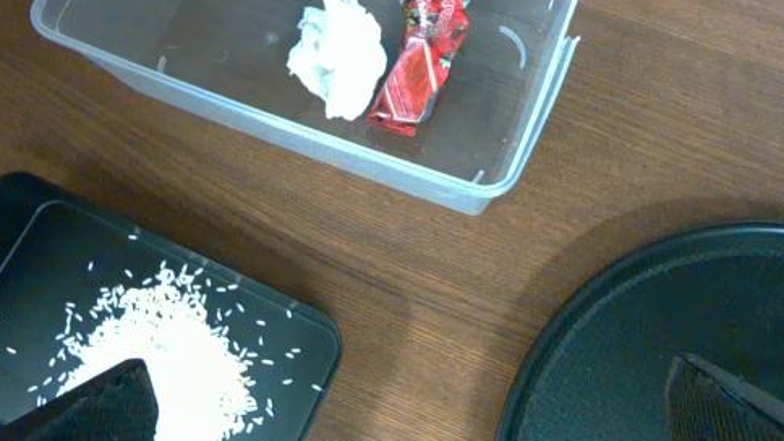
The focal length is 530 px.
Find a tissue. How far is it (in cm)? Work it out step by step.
Location: (339, 59)
Edge pixels: (305, 84), (378, 25)
Size in pixels = √((378 - 305)² + (84 - 25)²) = 94 px
True size ≈ 6.8 cm
Distance = focal length × true size / size in pixels = 530 × 6.8 / 94 = 38.3 cm
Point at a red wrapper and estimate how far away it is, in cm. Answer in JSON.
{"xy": [436, 10], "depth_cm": 39.3}
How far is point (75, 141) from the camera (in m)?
0.406
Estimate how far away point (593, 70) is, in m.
0.408
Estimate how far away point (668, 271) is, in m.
0.358
